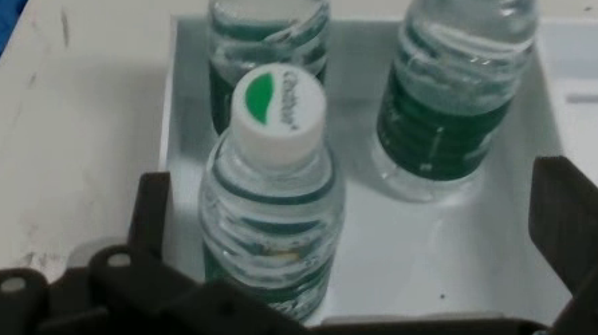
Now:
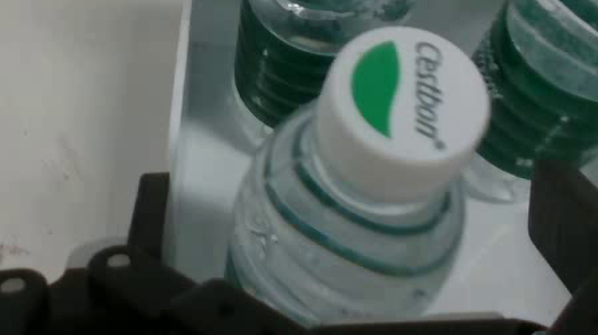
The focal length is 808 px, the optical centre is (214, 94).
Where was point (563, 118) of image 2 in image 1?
[439, 129]
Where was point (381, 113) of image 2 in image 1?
[262, 112]
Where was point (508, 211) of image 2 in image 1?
[430, 208]
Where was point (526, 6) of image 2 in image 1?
[401, 51]
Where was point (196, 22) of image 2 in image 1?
[184, 82]
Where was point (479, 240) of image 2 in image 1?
[405, 233]
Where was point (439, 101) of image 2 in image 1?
[295, 103]
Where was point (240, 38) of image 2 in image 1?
[211, 89]
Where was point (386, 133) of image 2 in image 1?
[264, 123]
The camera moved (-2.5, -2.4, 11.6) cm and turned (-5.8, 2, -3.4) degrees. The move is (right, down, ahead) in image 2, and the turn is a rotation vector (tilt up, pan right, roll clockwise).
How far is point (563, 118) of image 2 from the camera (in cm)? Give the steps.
Match in image 1: (439, 129)
Lens distortion: small
Corrected for the turn = (439, 129) rotated by (5.8, -2, 3.4) degrees = (409, 60)
Parallax in x = 409 - 563 = -154 px
Pixels from centre = 409 - 214 = 195 px
Depth = (focal length × move right - pixels from centre × move ahead) / parallax = (808 × (-2.5) - 195 × 11.6) / (-154) = (-2020 - 2262) / (-154) = -4282 / (-154) = 27.8 cm
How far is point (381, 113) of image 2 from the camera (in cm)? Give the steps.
Match in image 1: (262, 112)
Lens distortion: small
Corrected for the turn = (262, 112) rotated by (5.8, -2, 3.4) degrees = (235, 32)
Parallax in x = 235 - 381 = -146 px
Pixels from centre = 235 - 214 = 21 px
Depth = (focal length × move right - pixels from centre × move ahead) / parallax = (808 × (-2.5) - 21 × 11.6) / (-146) = (-2020 - 243.6) / (-146) = -2263.6 / (-146) = 15.5 cm
